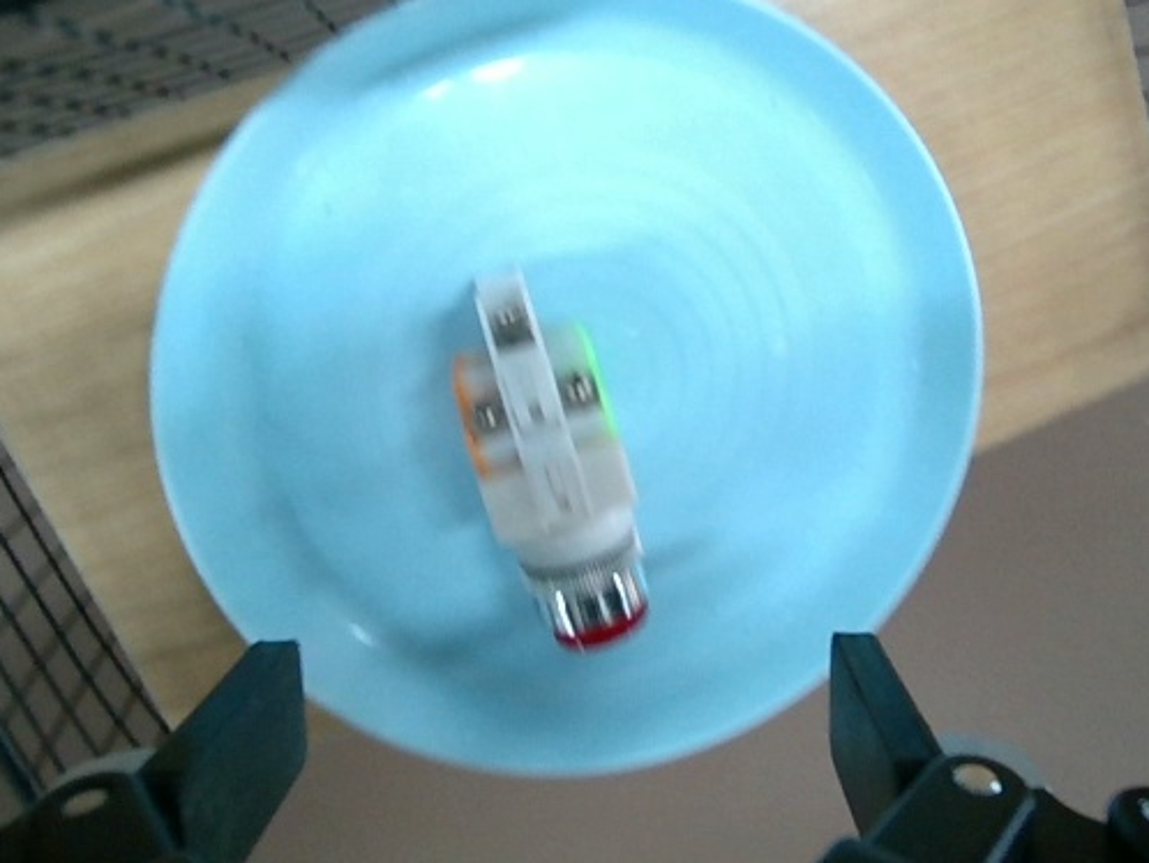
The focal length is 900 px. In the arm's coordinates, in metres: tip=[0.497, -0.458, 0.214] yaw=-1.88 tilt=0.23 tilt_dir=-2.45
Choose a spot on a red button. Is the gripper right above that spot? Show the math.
Red button: pixel (554, 474)
Going straight down, the gripper lands at: (550, 570)
Offset right in the image ≈ 0.003 m
Offset up in the image ≈ 0.021 m
Image right, in the arm's axes = (cos(yaw), sin(yaw)) = (cos(-1.88), sin(-1.88)) = (-0.304, -0.953)
Image up, in the arm's axes = (-sin(yaw), cos(yaw)) = (0.953, -0.304)
Move = offset right × image right + offset up × image up = 0.003 × (-0.304, -0.953) + 0.021 × (0.953, -0.304) = (0.019, -0.009) m
New position = tip + move = (0.497, -0.458) + (0.019, -0.009) = (0.516, -0.467) m
Length of the move = √(0.019² + (-0.009)²) = 0.021 m
Lined up (within 0.02 m)? 0.021 ≥ 0.02, so no
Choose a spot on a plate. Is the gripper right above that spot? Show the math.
Plate: pixel (783, 197)
Going straight down, the gripper lands at: (550, 570)
Offset right in the image ≈ 0.063 m
Offset up in the image ≈ 0.078 m
Image right, in the arm's axes = (cos(yaw), sin(yaw)) = (cos(-1.88), sin(-1.88)) = (-0.304, -0.953)
Image up, in the arm's axes = (-sin(yaw), cos(yaw)) = (0.953, -0.304)
Move = offset right × image right + offset up × image up = 0.063 × (-0.304, -0.953) + 0.078 × (0.953, -0.304) = (0.055, -0.084) m
New position = tip + move = (0.497, -0.458) + (0.055, -0.084) = (0.552, -0.542) m
Length of the move = √(0.055² + (-0.084)²) = 0.100 m
Lined up (within 0.02 m)? 0.100 ≥ 0.02, so no
